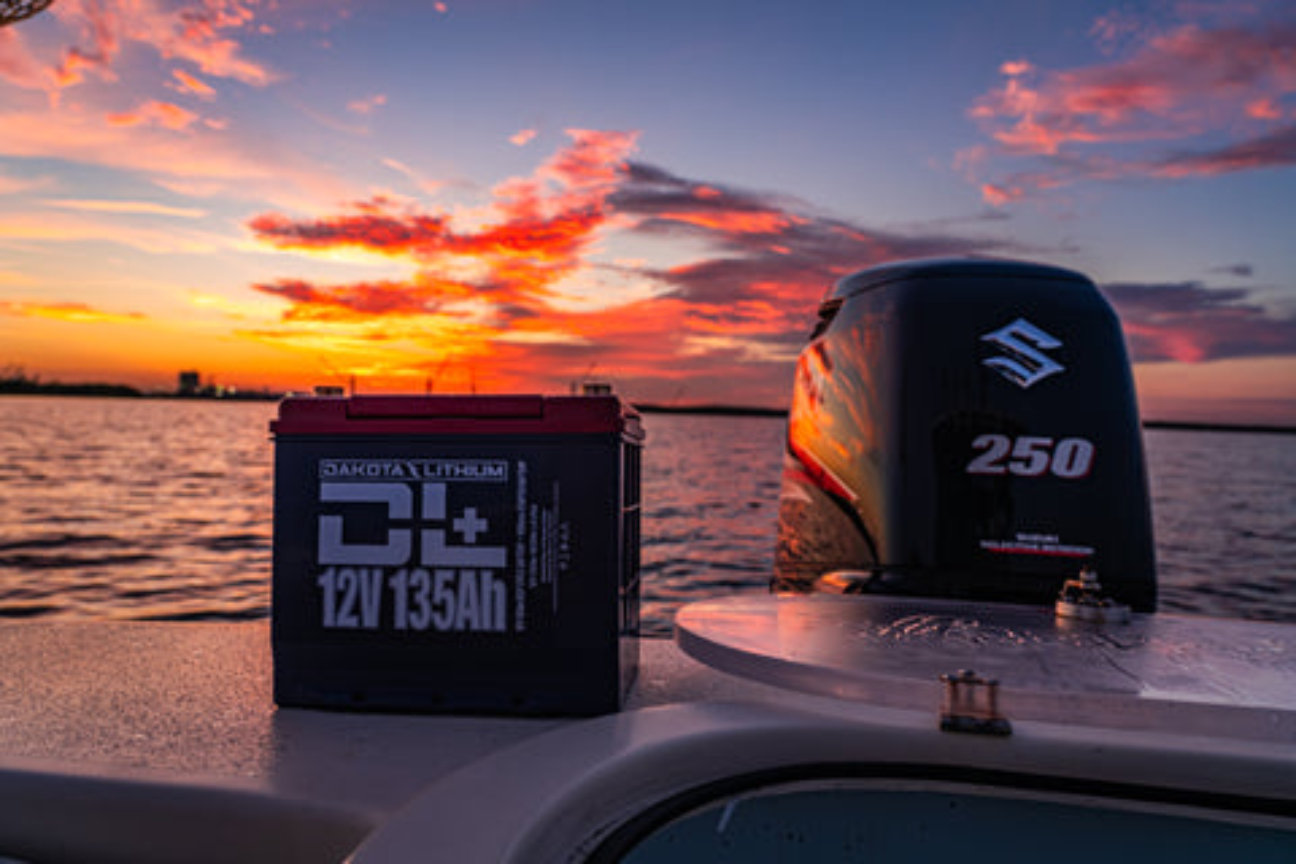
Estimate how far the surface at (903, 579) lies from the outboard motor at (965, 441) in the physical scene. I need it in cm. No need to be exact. 22 centimetres
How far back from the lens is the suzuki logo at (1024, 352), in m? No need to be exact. 1.69 metres
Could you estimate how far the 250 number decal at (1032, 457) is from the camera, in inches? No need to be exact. 65 inches
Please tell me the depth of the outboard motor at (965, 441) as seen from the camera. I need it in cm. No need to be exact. 167 centimetres
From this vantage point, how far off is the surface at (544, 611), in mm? 1316 millimetres
